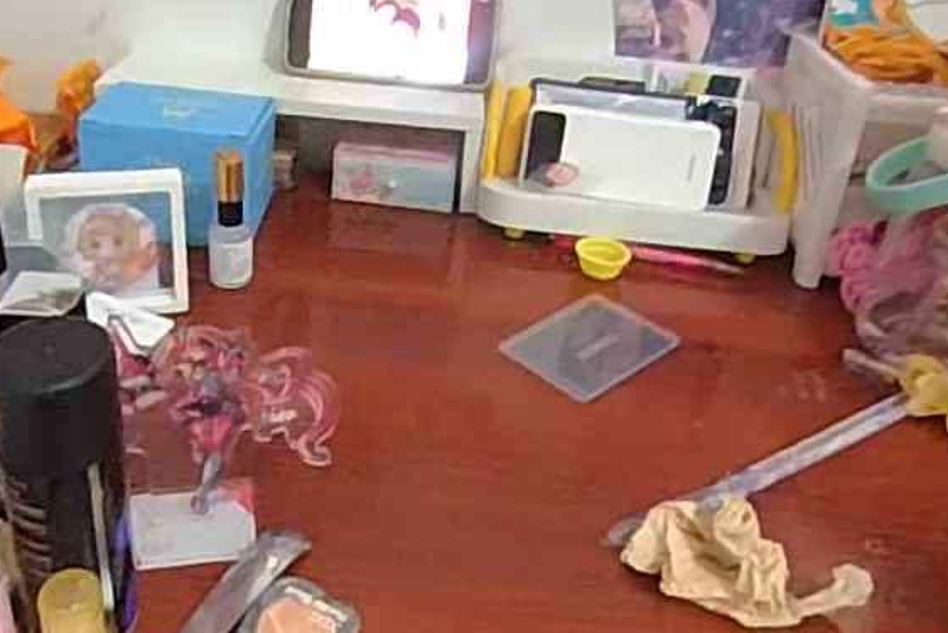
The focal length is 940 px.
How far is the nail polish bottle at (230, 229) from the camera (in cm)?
60.4
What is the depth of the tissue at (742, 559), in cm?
42.2
